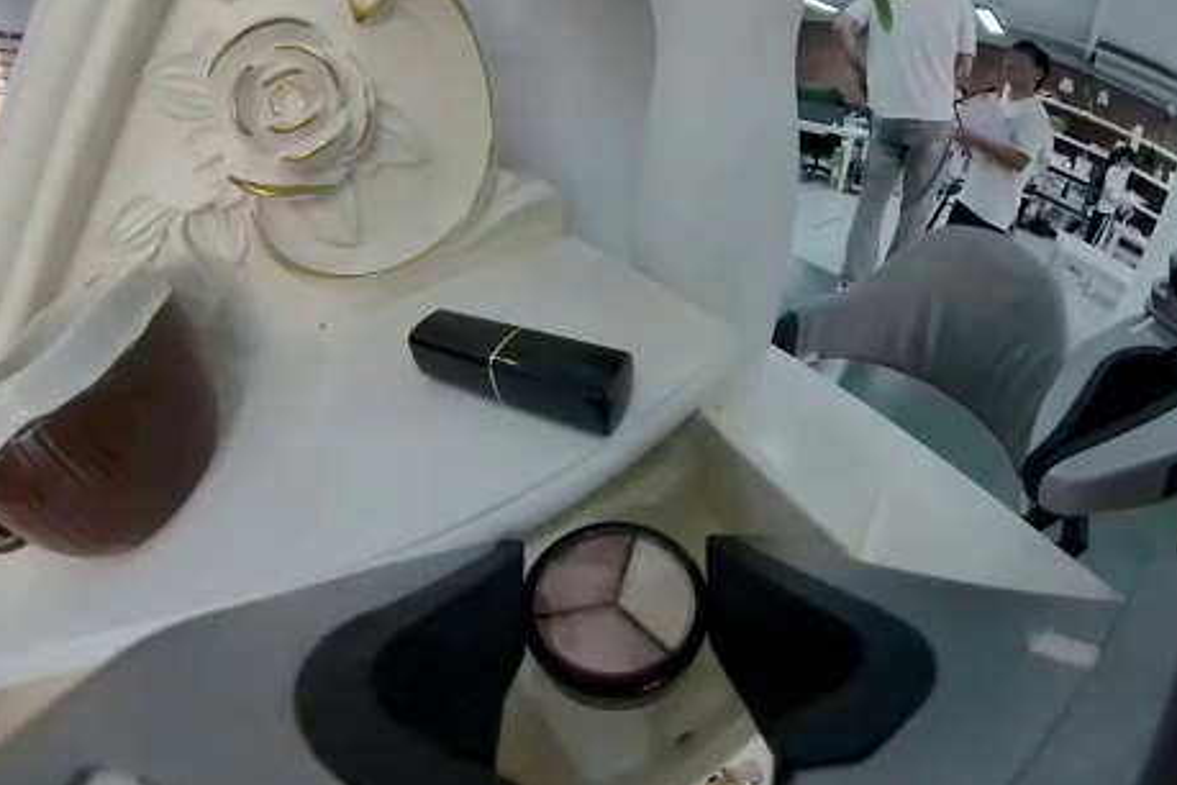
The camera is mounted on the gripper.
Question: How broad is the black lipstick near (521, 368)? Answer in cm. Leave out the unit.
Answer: 2.4

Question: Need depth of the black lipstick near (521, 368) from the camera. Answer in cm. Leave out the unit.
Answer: 10.8

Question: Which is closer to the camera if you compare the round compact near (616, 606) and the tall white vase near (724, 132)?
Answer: round compact

